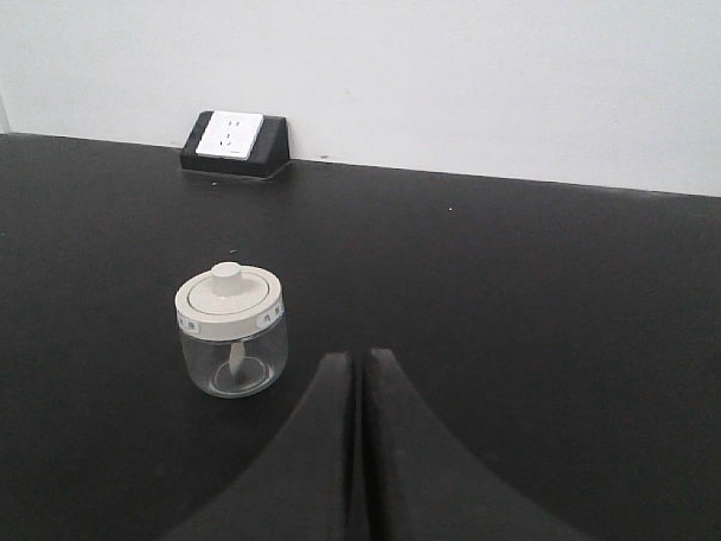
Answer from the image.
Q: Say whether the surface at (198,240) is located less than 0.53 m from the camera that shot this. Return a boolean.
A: False
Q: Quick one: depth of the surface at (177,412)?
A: About 0.461 m
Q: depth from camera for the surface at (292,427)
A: About 0.089 m
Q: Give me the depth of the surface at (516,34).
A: About 0.750 m
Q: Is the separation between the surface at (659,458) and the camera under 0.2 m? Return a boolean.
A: False
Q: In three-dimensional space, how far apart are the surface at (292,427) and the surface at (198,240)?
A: About 0.648 m
